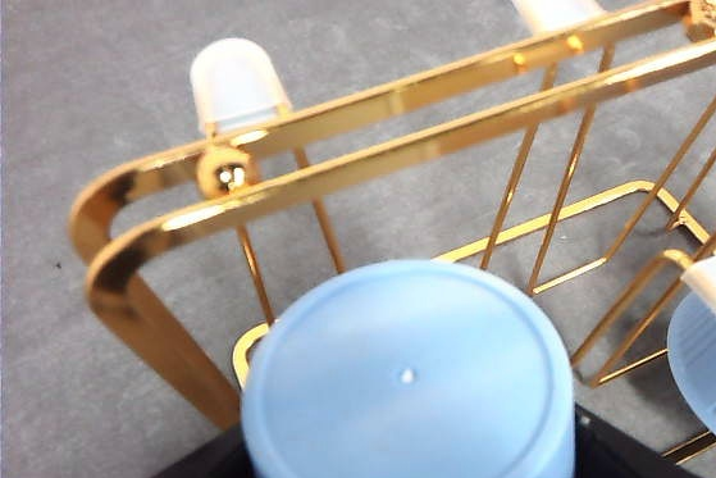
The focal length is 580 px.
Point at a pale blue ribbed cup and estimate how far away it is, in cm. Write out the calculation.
Pixel: (407, 426)
Edge pixels: (246, 439), (573, 437)
Size in the image = √((573 - 246)² + (439 - 437)²) = 327 px
Real size ≈ 5.1 cm
Depth = focal length × real size / size in the image = 580 × 5.1 / 327 = 9.0 cm
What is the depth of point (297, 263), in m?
0.287
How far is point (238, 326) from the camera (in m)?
0.271
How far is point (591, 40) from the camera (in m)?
0.119
